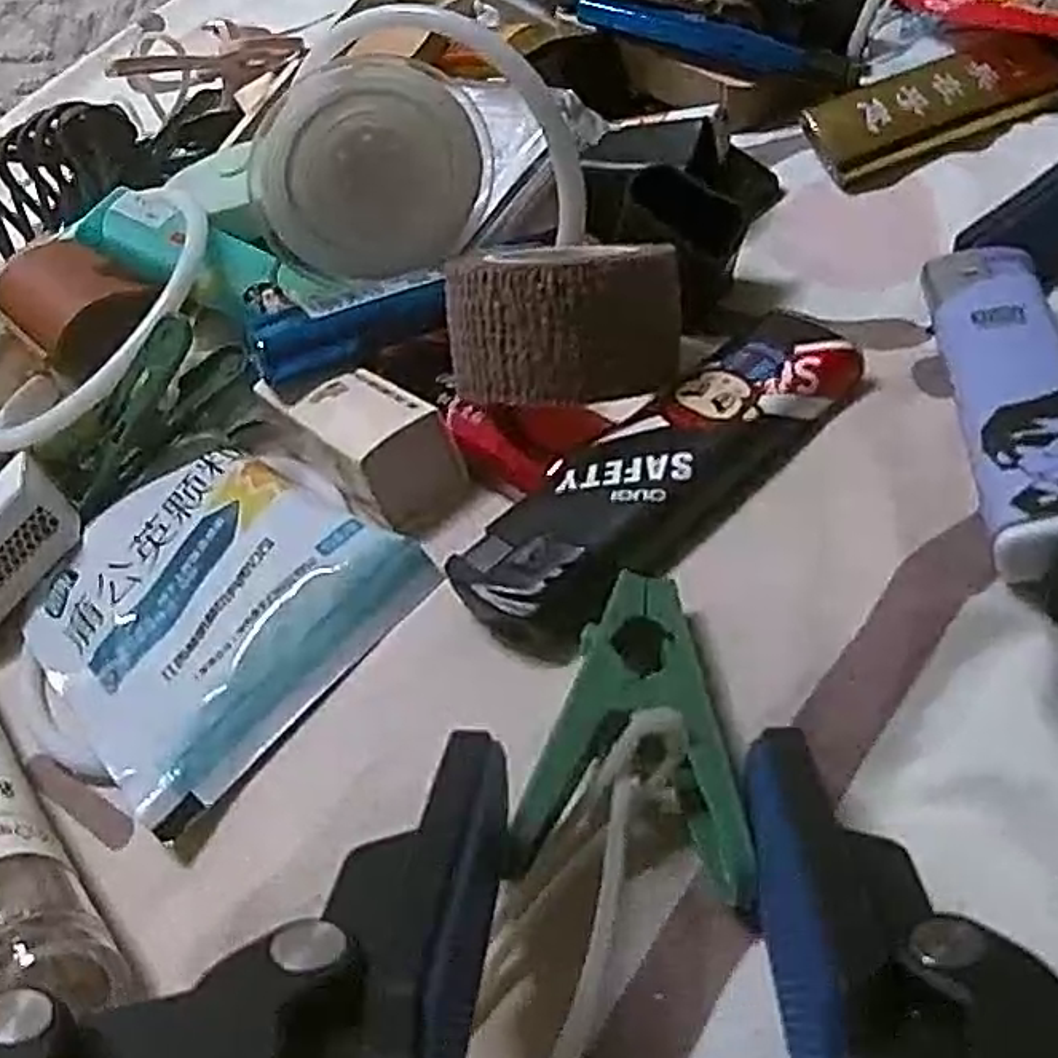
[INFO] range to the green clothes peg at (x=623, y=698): 13cm.
